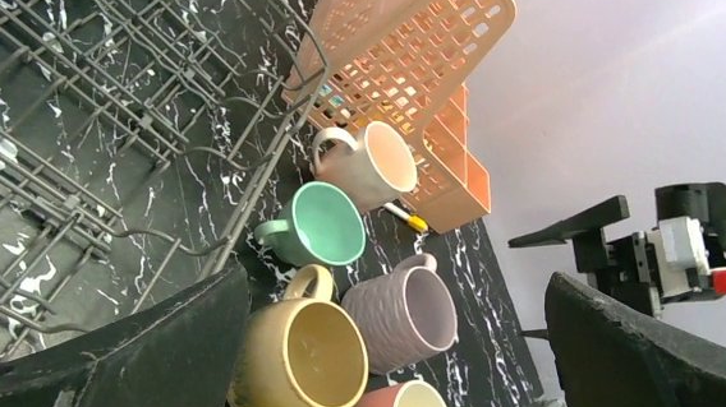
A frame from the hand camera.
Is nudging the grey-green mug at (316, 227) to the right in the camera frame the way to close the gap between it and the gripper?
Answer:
yes
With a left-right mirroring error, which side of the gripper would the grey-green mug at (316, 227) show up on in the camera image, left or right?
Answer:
right
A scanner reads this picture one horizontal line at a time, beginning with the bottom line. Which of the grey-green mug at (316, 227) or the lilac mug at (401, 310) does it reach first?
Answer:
the lilac mug
